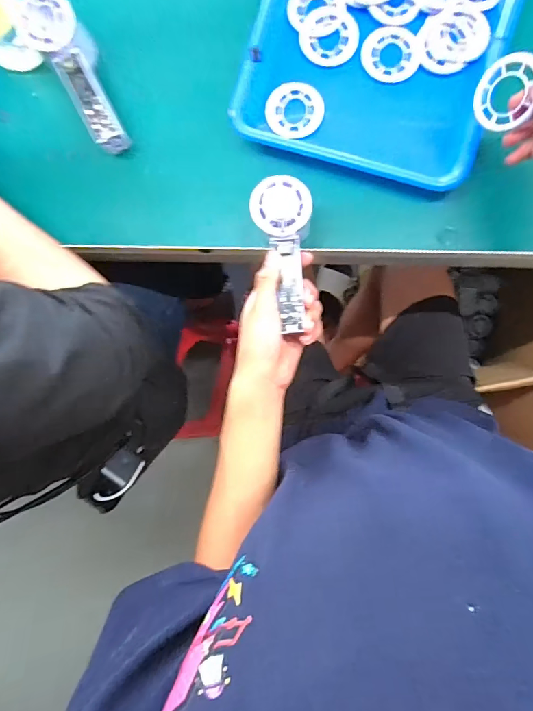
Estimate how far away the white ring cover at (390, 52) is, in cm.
42.8
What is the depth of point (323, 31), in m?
0.428
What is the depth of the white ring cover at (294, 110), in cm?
43.4
